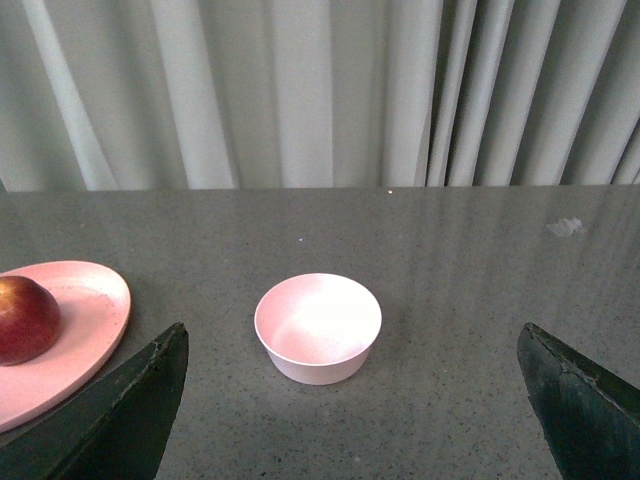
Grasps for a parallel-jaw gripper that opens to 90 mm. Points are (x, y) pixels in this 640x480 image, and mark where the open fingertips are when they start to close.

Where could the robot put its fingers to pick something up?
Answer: [[351, 332], [388, 332]]

